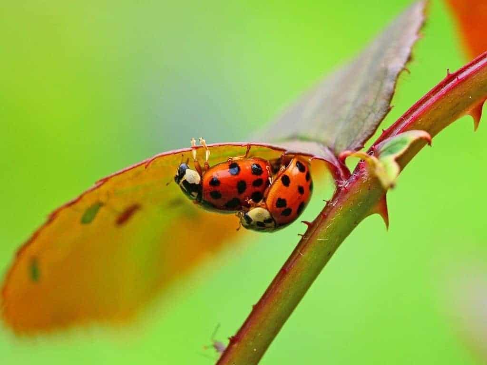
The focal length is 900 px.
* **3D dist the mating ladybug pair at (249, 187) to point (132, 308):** 1.7 cm
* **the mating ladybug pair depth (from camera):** 6.9 cm
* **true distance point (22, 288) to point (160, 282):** 1.7 cm
